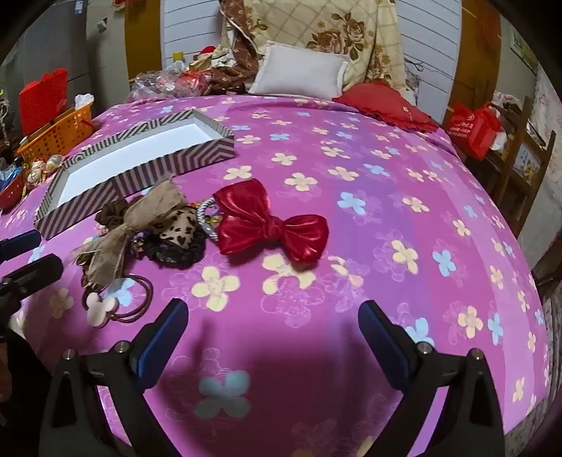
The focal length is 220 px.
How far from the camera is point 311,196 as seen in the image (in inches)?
9.83

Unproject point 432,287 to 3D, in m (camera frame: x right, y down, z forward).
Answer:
(0.162, 0.047, 0.168)

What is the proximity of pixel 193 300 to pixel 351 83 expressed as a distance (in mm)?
1128

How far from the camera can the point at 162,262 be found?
0.178m

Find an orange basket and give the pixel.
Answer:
(58, 135)

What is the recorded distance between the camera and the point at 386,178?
296 mm

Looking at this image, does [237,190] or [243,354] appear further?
[237,190]

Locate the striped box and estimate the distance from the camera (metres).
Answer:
(148, 165), 0.232 metres

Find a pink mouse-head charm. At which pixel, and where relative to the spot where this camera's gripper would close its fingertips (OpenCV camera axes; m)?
[100,308], offset (-0.147, 0.021, 0.005)

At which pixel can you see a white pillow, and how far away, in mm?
(299, 76), 754 mm

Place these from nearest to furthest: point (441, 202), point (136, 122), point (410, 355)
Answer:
point (410, 355)
point (441, 202)
point (136, 122)

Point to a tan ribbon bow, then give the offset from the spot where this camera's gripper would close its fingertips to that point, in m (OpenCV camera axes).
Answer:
[141,214], offset (-0.114, -0.059, 0.033)

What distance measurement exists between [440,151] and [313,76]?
0.636 metres

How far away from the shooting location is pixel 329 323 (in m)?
0.149

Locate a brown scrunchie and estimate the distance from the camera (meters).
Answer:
(112, 211), 0.189 meters

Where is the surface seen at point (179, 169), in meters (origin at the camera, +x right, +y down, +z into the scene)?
(-0.126, -0.097, 0.267)

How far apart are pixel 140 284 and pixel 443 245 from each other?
13.26 inches

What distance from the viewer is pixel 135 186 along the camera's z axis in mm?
240

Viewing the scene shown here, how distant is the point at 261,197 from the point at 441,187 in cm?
35.9

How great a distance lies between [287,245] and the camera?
0.568 feet

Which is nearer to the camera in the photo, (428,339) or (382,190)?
(428,339)

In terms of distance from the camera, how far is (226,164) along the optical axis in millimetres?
295

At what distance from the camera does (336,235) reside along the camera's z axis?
0.209 m
